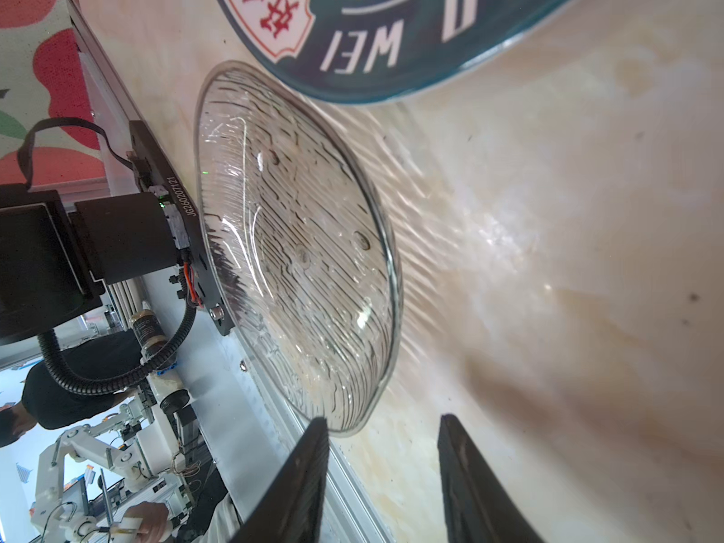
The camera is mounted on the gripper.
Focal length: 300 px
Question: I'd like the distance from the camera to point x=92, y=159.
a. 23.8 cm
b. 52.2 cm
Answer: b

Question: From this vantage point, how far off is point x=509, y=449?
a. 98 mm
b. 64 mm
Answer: a

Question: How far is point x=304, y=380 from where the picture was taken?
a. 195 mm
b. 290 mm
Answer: a

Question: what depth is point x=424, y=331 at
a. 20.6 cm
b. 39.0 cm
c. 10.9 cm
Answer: c

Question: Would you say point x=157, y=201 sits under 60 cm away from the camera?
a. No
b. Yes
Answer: b

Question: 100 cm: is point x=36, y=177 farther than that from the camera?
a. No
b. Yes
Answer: a

